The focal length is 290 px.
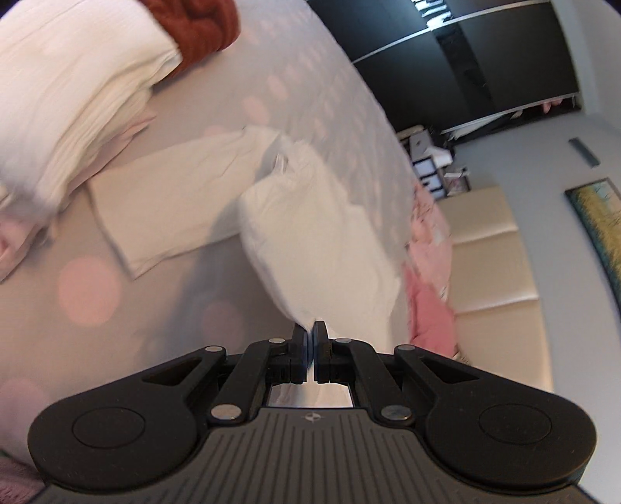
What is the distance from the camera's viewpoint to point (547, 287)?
111.6 cm

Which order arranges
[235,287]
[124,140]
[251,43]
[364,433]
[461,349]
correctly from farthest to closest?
1. [461,349]
2. [251,43]
3. [235,287]
4. [124,140]
5. [364,433]

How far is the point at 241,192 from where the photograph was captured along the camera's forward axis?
0.438m

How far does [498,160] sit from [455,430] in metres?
2.516

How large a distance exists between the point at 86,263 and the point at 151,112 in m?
0.218

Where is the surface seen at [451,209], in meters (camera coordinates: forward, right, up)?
(1.767, 0.925, 0.332)

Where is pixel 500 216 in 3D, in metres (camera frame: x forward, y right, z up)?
(1.487, 1.143, 0.262)

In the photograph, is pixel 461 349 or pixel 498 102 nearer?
pixel 461 349

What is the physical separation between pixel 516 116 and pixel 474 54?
0.736 m

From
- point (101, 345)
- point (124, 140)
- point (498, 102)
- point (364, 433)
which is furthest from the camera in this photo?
point (498, 102)

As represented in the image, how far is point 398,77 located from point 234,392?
8.593ft

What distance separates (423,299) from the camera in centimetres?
103.1

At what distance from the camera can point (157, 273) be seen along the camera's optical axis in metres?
0.297

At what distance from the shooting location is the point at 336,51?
3.667ft

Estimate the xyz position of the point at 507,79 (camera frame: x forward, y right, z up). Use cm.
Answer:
(171.7, 168.5, 156.4)

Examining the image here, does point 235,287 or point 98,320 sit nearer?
point 98,320

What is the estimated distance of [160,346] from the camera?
278mm

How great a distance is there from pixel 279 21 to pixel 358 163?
22.67 inches

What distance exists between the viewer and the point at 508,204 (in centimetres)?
151.1

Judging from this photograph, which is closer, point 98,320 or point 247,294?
point 98,320

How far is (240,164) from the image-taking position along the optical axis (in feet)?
1.465

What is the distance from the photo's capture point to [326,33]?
110.4 cm

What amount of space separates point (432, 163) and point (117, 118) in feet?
6.374
